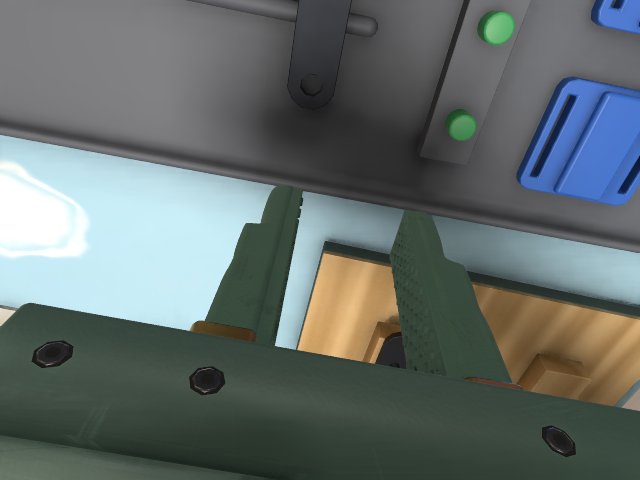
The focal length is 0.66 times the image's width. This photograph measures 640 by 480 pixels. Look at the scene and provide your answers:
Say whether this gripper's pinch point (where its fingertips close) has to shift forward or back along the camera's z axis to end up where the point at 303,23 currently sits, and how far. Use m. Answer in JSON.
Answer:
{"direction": "forward", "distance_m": 0.025}

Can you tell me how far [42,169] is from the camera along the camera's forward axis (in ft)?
0.783

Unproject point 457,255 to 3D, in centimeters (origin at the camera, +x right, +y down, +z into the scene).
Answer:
(8.2, 0.9, 25.4)

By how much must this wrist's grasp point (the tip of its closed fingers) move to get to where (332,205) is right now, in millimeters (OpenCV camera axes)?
(-3, -13, 89)

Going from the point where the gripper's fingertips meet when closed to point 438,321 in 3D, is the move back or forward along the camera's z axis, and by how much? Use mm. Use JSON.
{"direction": "back", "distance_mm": 53}

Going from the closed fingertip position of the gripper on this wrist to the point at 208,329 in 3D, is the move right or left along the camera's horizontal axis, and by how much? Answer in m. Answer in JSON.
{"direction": "left", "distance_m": 0.030}

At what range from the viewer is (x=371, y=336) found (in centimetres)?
27.0

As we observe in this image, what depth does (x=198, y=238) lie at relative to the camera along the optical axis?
0.258 m

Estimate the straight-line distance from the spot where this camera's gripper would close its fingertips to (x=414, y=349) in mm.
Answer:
58

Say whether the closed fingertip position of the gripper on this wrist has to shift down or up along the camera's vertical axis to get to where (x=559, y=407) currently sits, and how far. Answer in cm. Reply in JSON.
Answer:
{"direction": "down", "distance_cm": 3.2}

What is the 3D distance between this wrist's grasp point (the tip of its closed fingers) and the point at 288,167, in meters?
0.082

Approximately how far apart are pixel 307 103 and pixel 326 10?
0.038 metres

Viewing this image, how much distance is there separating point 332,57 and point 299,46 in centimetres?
1.5

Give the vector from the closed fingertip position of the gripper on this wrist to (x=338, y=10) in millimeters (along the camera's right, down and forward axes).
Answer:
(-2, -87, 22)

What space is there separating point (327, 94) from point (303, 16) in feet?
0.107

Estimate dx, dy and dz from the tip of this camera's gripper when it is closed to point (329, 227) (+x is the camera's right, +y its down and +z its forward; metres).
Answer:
(-0.004, -0.001, 0.097)

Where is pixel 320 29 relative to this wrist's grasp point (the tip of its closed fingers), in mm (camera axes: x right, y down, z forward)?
(-10, -82, 26)

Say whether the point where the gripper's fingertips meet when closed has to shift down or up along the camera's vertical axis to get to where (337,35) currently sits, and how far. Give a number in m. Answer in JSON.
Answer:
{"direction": "up", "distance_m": 0.079}

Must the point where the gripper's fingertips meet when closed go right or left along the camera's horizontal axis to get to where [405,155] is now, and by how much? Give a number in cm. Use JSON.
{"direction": "right", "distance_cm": 3.3}

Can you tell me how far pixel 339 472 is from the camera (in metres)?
0.051
